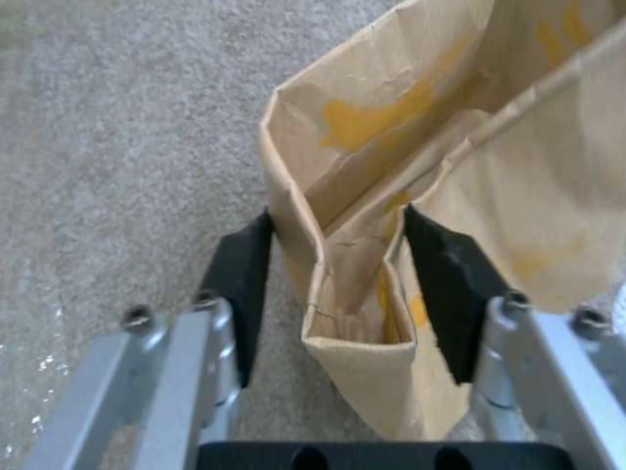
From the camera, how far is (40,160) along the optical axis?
0.612 ft

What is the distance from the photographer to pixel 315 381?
158 millimetres

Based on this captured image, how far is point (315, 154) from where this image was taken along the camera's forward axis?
132 mm

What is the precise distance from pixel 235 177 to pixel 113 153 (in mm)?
75

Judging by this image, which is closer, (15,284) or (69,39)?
(15,284)

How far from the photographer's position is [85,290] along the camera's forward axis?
16.7cm

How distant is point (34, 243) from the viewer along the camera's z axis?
0.173 metres

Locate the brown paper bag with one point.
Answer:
[418, 196]

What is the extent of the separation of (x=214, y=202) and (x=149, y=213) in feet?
0.121

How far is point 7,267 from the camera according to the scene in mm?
169

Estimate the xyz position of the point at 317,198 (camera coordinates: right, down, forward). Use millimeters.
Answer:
(2, -13, 147)

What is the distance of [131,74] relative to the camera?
0.669ft

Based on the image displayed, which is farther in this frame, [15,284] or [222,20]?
[222,20]

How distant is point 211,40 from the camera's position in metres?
0.211

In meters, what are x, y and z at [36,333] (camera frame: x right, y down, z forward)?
(-0.141, 0.038, 0.160)

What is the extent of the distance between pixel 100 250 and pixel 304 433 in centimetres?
13.1

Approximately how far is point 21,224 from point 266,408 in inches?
6.16
